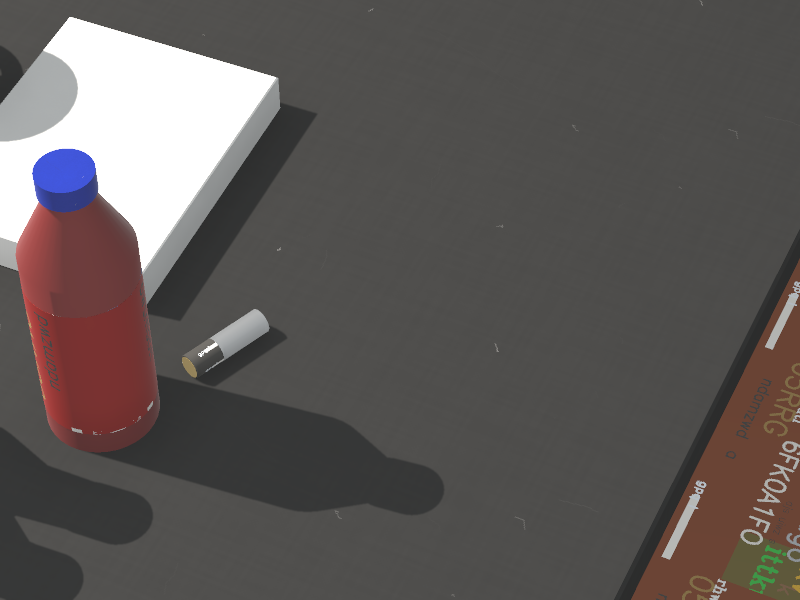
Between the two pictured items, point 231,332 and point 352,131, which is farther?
point 352,131

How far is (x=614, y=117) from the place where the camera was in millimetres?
1381

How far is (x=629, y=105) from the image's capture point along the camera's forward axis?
4.554 ft

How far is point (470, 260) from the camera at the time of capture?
4.283 feet

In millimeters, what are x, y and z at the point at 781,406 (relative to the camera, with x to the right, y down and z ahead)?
(360, 100, 2199)

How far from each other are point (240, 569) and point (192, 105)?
1.030 ft

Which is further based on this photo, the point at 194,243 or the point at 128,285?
the point at 194,243

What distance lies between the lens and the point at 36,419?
123.2 centimetres

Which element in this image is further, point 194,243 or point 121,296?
point 194,243

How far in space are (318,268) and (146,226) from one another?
0.323ft

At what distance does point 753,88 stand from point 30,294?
0.48m

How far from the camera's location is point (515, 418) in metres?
1.23

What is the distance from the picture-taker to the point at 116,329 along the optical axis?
1.15 metres

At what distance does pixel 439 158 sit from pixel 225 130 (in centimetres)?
12.6

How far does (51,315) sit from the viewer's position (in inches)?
44.89

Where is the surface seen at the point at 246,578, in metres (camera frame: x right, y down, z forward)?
(-0.077, 0.139, 1.163)

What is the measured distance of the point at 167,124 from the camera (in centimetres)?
134.4
